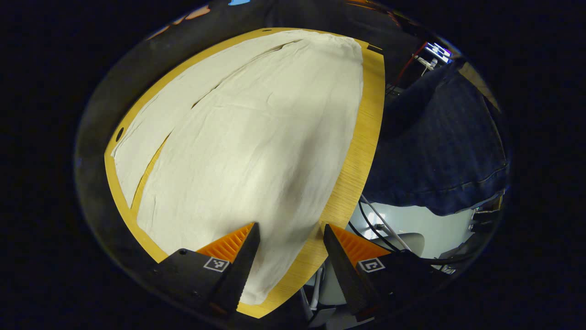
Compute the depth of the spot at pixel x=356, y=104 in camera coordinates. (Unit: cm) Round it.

It's roughly 17 centimetres from the lens.

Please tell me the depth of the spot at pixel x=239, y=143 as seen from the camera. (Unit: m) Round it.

0.16 metres from the camera.

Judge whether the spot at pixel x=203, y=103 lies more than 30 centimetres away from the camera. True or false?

false

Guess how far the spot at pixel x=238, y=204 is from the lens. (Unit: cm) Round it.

Depth: 15 centimetres.

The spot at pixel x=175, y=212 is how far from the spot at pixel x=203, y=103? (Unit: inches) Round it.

It's about 7 inches.

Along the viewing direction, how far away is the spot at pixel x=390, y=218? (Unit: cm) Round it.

92 centimetres or so.

